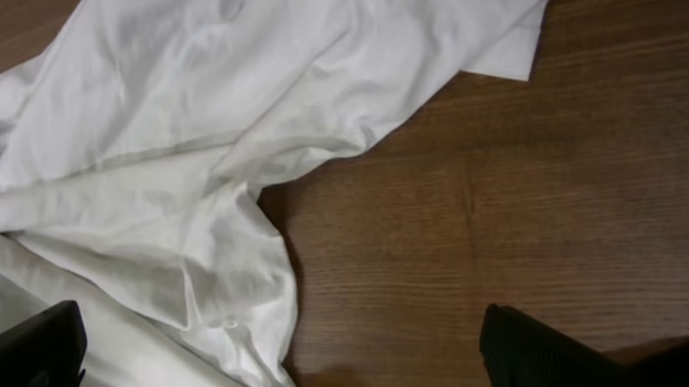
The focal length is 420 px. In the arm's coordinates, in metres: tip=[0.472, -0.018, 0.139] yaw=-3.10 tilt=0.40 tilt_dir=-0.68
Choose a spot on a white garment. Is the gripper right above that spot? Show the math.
White garment: pixel (246, 56)
Going straight down, the gripper lands at: (373, 191)
Error right in the picture ~ -0.078 m
Error up in the picture ~ 0.076 m
Picture right, in the arm's axes = (cos(yaw), sin(yaw)) = (cos(-3.10), sin(-3.10)) = (-0.999, -0.042)
Picture up, in the arm's axes = (-sin(yaw), cos(yaw)) = (0.042, -0.999)
Move = error right * picture right + error up * picture up = -0.078 * (-0.999, -0.042) + 0.076 * (0.042, -0.999) = (0.081, -0.073) m
Target = tip + move = (0.472, -0.018) + (0.081, -0.073) = (0.553, -0.091) m
Distance to move = sqrt(0.081**2 + (-0.073)**2) = 0.109 m
Lined up (within 0.02 m)? 0.109 >= 0.02, so no
